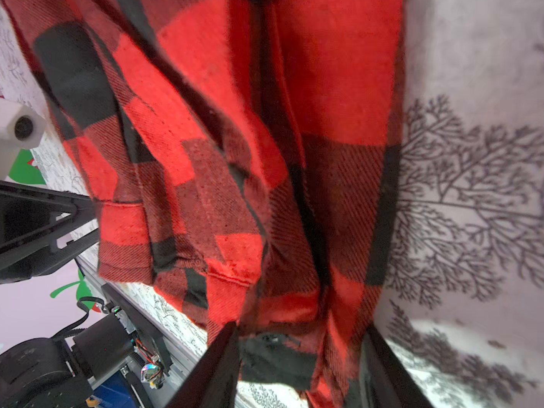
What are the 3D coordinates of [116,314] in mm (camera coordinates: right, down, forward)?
(-214, 143, 396)

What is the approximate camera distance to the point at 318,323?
9.5 centimetres

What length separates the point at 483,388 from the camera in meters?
0.077

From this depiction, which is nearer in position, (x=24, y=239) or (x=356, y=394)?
(x=356, y=394)

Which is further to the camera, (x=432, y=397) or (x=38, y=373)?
(x=38, y=373)

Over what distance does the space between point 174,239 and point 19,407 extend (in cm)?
32.1

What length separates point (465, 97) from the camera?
0.053 m

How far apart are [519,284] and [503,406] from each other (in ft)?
0.140

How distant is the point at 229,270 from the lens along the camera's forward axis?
0.395 ft

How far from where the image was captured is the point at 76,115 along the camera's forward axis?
12.4cm

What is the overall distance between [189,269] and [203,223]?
39mm

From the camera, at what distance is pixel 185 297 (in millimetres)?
159

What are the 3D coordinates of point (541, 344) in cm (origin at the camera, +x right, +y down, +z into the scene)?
(6.9, 3.4, 6.1)

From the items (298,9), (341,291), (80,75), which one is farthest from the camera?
(80,75)

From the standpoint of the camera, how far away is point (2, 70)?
39.3 centimetres

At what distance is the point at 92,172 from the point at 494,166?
0.174 metres

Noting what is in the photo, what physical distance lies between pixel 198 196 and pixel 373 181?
0.075 meters

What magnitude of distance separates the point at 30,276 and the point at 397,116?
288 mm

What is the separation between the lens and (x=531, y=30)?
0.042 meters

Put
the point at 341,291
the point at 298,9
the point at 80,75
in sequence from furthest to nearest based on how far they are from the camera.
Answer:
the point at 80,75, the point at 341,291, the point at 298,9

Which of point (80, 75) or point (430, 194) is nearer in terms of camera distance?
point (430, 194)

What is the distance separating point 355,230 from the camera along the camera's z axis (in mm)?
74

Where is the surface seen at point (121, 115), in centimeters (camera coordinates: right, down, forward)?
(-6.2, -3.5, 11.5)
